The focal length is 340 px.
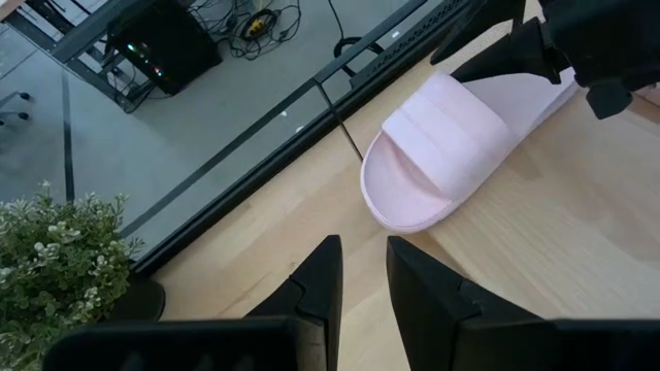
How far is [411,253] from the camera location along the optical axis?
9.0 centimetres

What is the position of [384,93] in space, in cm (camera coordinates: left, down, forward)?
(-6.9, -12.9, 44.6)

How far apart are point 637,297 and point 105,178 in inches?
104.19

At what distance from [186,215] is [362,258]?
5.308ft

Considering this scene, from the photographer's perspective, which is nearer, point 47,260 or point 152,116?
point 47,260

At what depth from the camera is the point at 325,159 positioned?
43.6 centimetres

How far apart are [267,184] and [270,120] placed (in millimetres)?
1473

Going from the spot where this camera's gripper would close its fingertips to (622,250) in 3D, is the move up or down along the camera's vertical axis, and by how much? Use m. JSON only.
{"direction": "down", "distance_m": 0.026}

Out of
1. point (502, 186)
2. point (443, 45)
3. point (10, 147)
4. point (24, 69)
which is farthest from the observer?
point (24, 69)

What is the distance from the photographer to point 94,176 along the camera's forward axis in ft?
7.48

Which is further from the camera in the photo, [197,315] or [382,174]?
[197,315]

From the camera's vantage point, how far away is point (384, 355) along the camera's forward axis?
0.31m

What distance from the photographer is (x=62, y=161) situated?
254.4 centimetres

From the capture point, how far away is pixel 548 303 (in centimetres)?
24.3

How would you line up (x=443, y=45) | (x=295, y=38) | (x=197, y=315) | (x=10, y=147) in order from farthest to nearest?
(x=10, y=147) > (x=295, y=38) > (x=197, y=315) > (x=443, y=45)

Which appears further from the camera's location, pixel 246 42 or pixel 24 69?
pixel 24 69

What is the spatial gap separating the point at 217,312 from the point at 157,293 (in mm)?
92

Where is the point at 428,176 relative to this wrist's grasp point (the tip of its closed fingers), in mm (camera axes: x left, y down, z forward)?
(-67, -30, 161)

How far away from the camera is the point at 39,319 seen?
0.27 metres

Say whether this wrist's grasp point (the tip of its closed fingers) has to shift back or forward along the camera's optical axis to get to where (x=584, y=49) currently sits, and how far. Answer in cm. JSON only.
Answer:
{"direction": "forward", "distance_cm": 6.3}

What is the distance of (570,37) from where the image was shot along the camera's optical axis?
0.567 ft

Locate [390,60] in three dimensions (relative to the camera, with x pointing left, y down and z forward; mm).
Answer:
(-76, -172, 443)

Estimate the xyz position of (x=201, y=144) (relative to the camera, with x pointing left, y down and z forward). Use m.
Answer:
(0.785, -0.269, 1.992)

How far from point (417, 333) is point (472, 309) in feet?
0.07

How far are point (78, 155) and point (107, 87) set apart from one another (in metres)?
0.57

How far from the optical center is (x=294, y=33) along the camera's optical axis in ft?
7.05

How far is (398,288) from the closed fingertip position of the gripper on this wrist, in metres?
0.02
